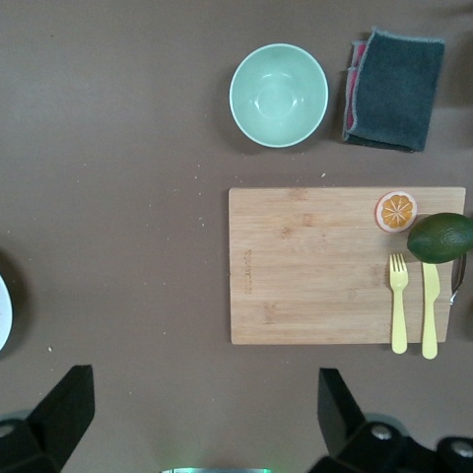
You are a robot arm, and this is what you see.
estimated width of the mint green bowl at (279,89):
11.9 centimetres.
the mint green bowl at (279,89) range from camera:
49.7 centimetres.
